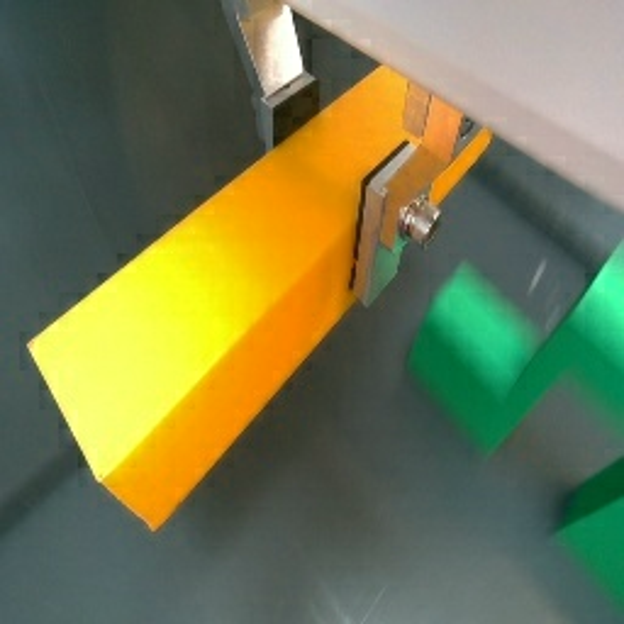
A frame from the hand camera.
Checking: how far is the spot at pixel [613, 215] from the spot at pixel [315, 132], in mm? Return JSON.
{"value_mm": 252}

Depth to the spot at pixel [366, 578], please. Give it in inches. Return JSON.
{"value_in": 7.3}

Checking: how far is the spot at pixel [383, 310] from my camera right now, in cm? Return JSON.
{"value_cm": 25.8}

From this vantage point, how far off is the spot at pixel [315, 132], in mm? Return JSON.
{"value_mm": 150}

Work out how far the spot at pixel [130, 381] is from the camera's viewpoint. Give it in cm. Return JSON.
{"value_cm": 10.1}

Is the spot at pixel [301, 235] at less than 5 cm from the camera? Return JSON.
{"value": false}

